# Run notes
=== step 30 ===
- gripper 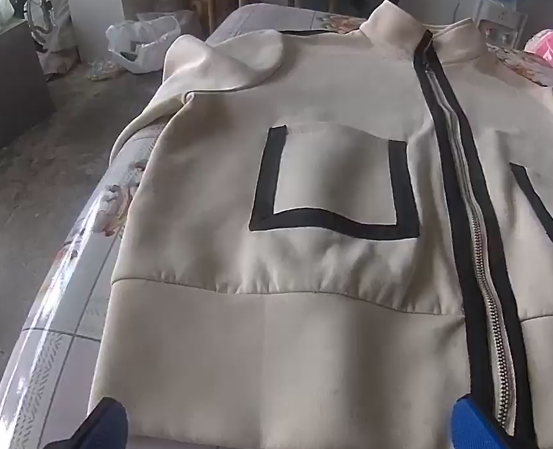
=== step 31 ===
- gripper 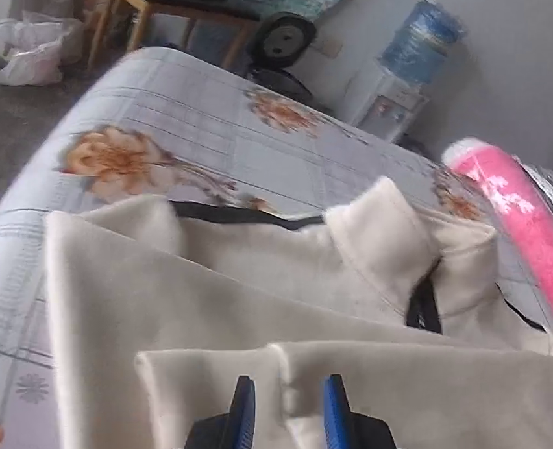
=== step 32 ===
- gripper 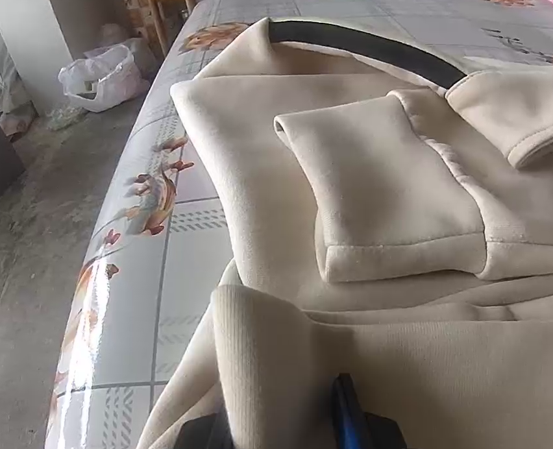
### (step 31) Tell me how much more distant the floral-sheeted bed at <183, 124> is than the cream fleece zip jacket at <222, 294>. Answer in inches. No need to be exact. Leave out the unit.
6

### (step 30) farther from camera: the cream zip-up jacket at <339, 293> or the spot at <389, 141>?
spot at <389, 141>

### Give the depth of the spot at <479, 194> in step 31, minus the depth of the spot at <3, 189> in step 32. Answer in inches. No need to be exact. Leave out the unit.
-23

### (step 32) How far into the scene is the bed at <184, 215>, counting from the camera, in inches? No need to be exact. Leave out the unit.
8

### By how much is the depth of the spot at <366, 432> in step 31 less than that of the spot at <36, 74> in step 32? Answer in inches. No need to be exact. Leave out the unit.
51

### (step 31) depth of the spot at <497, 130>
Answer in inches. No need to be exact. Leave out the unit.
78

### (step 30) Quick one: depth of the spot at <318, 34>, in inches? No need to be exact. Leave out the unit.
20

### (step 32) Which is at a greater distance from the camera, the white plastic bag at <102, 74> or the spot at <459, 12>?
white plastic bag at <102, 74>

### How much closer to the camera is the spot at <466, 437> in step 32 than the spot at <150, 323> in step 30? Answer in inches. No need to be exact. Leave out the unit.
5

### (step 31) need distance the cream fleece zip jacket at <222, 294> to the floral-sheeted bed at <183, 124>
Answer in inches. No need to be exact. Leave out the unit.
8

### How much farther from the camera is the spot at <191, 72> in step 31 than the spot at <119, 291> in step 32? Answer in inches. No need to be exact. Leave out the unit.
11

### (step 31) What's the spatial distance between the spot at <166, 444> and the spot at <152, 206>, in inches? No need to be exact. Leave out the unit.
6

